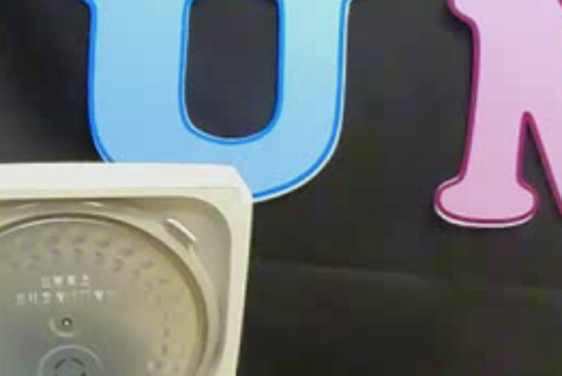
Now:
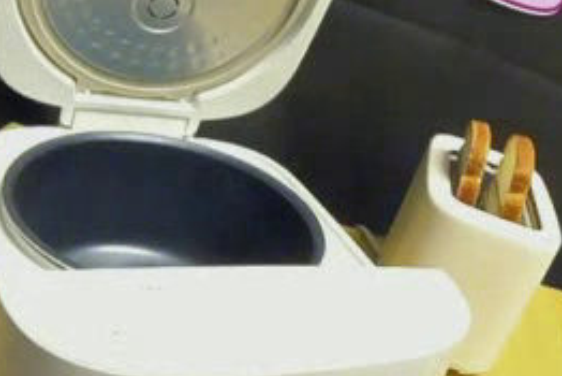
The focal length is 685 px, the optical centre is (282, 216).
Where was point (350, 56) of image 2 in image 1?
[334, 320]
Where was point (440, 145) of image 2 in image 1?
out of view
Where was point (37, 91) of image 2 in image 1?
out of view
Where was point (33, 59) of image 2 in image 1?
out of view
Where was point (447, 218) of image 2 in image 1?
out of view
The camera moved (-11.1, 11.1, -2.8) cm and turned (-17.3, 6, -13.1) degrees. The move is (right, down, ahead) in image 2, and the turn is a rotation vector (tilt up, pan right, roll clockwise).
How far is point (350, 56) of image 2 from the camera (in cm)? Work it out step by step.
In image 1: (334, 320)
Lens distortion: too large to triangulate
Depth ≈ 78.1 cm
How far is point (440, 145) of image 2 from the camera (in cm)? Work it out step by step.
In image 1: out of view, so can't triangulate
Depth ≈ 66.7 cm
